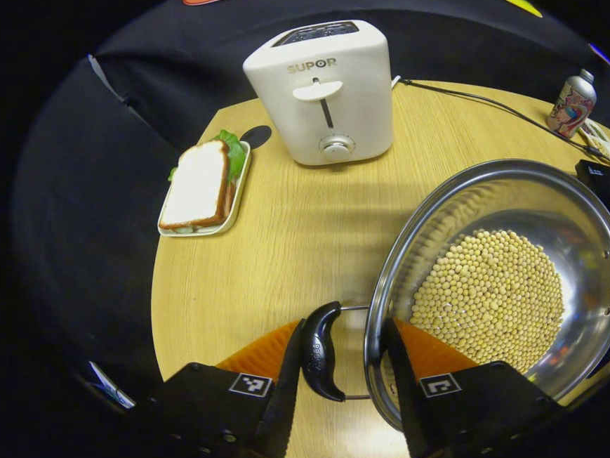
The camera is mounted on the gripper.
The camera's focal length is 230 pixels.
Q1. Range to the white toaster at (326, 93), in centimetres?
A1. Estimated at 13.6 centimetres.

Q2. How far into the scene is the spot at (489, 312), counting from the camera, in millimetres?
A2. Its depth is about 127 millimetres.

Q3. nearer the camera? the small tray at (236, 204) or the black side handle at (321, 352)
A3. The black side handle, I think.

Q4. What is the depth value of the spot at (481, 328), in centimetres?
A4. 12.4 centimetres, roughly.

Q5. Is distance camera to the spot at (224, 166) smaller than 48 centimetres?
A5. yes

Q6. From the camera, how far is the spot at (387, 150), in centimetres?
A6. It's about 22.7 centimetres away.

